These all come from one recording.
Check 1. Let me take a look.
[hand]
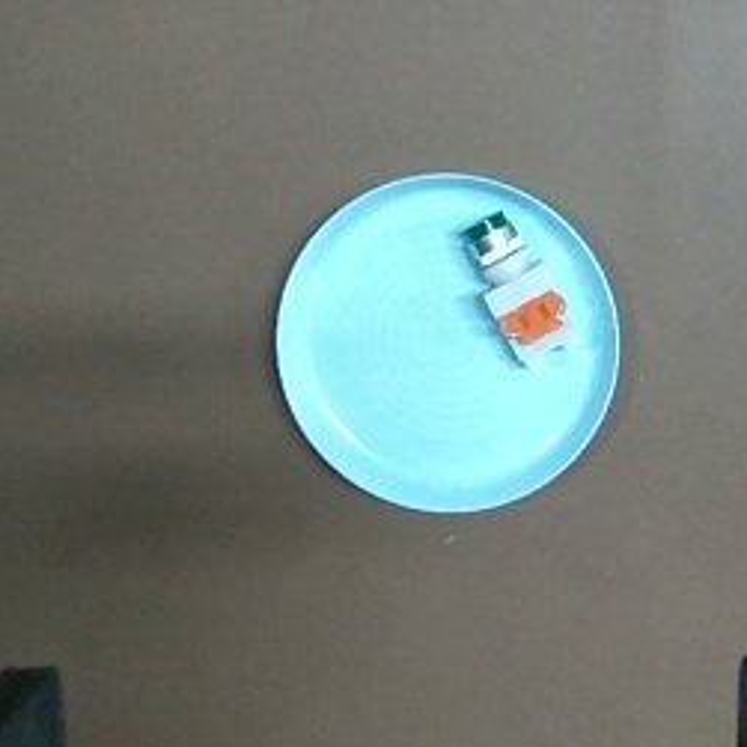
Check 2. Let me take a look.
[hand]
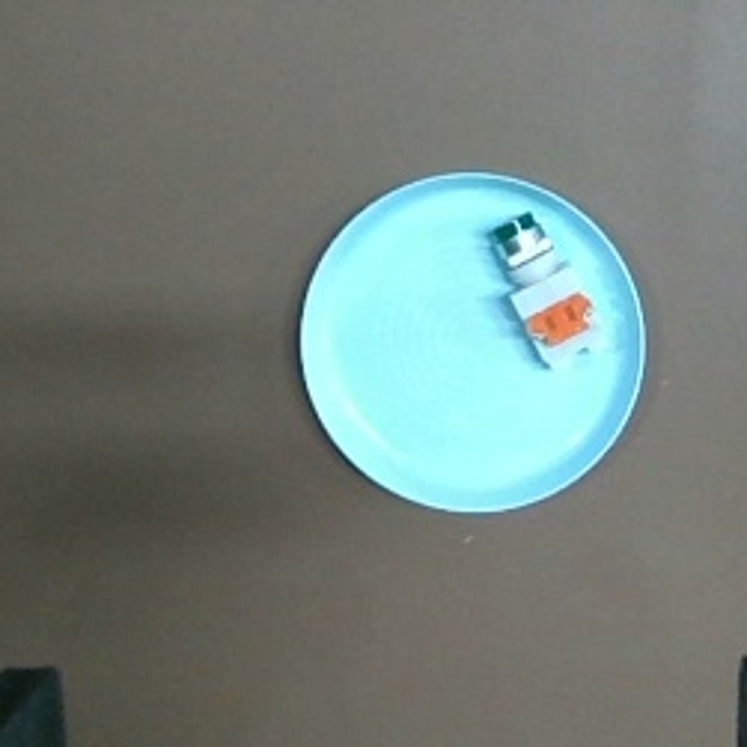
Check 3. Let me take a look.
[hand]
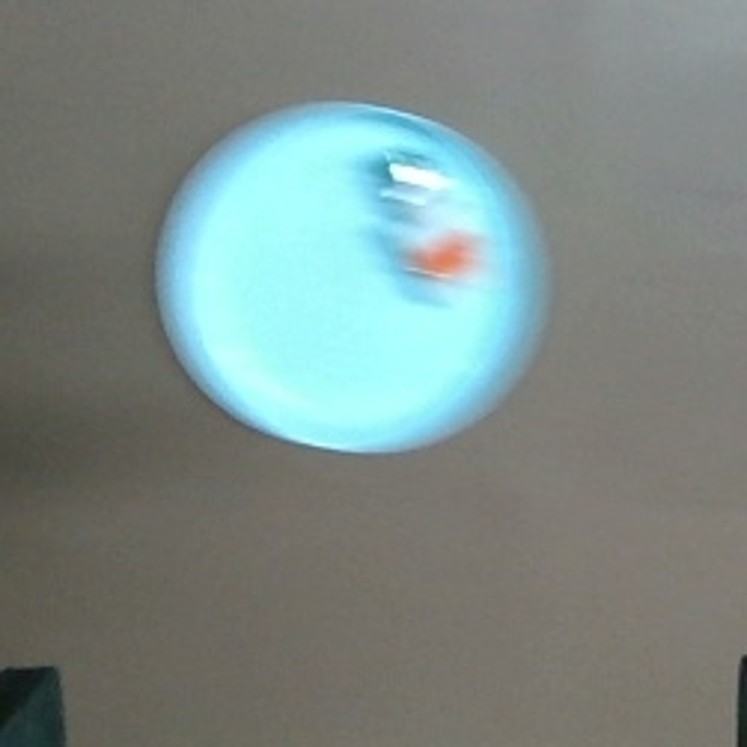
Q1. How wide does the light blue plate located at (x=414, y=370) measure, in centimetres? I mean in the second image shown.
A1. 18.5 centimeters

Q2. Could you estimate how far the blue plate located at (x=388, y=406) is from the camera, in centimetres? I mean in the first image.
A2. 63.1 centimeters

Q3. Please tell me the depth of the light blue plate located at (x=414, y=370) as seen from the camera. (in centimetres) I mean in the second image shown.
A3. 62.7 centimeters

